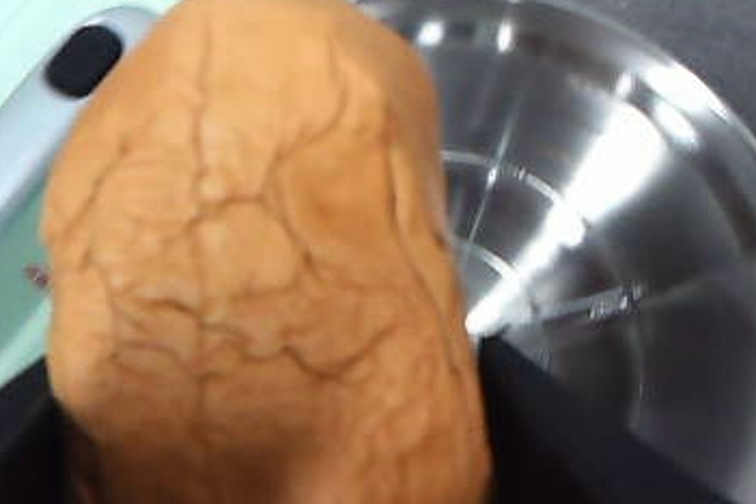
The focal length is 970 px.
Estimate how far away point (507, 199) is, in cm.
26.3
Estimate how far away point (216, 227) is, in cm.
10.4
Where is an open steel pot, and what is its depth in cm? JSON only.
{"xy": [638, 242], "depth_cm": 24.6}
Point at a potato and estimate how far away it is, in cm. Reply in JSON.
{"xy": [263, 328], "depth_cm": 10.2}
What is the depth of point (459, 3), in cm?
23.6
